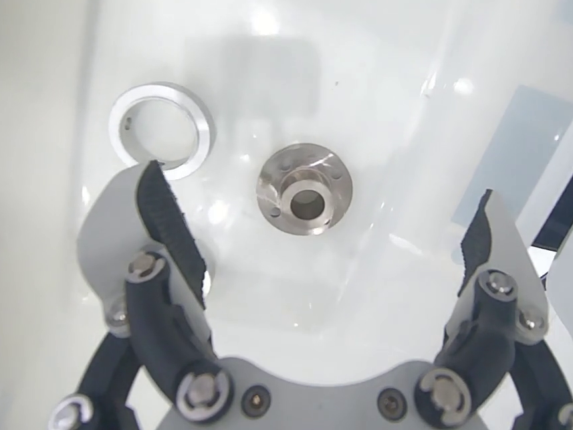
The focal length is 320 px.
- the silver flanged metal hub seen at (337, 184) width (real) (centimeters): 5.7
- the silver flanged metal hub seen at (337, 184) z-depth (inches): 7.5
